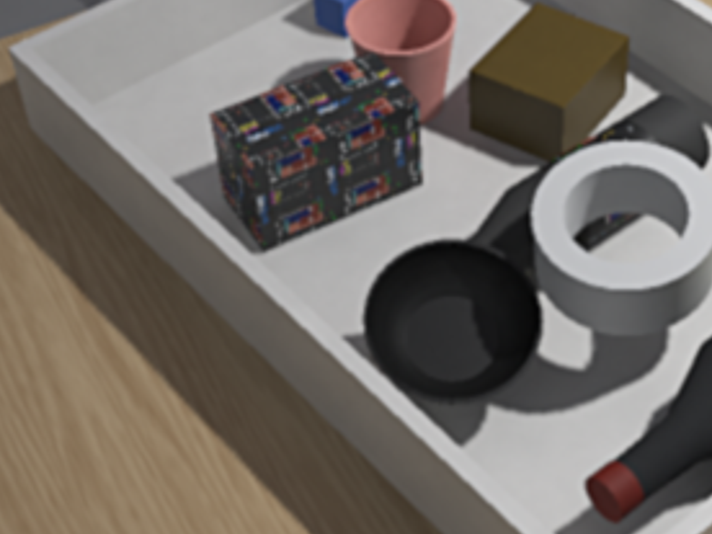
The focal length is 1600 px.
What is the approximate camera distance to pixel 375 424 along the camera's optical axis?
0.92 metres

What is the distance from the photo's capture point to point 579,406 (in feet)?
3.20

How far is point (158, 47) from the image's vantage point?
47.70 inches

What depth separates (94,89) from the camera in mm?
1195

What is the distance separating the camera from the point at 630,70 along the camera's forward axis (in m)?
1.19

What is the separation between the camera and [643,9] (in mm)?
1168

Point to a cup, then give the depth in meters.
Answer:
(408, 29), 1.171 meters

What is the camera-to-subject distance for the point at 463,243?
976 millimetres

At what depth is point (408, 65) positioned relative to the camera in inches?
43.68

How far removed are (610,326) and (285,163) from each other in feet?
0.79

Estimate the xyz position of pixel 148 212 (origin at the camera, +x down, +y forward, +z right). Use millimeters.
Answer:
(-36, 1069, -136)

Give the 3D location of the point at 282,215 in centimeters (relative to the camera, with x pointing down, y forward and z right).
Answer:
(-3.4, 106.9, -4.8)

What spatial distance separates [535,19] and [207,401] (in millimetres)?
374

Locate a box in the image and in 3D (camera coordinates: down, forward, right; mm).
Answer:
[548,81], at (-129, 1102, 134)

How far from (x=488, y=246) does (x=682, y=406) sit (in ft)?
0.52
